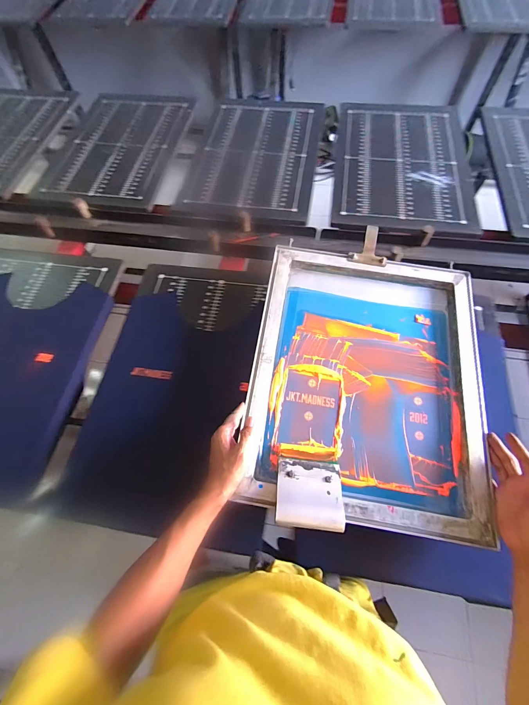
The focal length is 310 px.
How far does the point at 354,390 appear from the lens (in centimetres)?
57.8

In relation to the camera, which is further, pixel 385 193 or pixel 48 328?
pixel 385 193

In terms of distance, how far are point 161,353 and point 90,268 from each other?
33.5 cm

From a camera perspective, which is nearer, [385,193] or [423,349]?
[423,349]

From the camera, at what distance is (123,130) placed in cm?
104.4

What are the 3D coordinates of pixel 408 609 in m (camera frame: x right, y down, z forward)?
(0.539, 0.962, 1.153)

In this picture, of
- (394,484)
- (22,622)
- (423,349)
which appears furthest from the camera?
(22,622)

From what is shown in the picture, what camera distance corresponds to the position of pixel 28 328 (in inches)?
29.60

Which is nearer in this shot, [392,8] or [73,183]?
[73,183]

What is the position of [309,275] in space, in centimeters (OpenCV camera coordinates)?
(10.0, -17.3, 68.9)

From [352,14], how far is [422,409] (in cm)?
162.5

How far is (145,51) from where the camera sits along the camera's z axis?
1.861 meters

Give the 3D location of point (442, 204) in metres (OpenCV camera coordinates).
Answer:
(0.487, -0.405, 0.842)

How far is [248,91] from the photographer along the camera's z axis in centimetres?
194.1

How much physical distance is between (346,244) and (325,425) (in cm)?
48.6

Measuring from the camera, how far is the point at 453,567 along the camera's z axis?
1.691ft

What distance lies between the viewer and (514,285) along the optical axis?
1.524 metres

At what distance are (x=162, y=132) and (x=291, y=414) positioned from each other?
1.049 meters

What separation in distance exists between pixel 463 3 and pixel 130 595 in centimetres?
210.4

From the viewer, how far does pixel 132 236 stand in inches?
33.37

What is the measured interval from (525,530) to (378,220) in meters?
0.711

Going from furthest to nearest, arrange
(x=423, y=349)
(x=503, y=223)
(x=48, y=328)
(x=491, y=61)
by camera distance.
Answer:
(x=491, y=61) → (x=503, y=223) → (x=48, y=328) → (x=423, y=349)

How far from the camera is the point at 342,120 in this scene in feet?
3.337
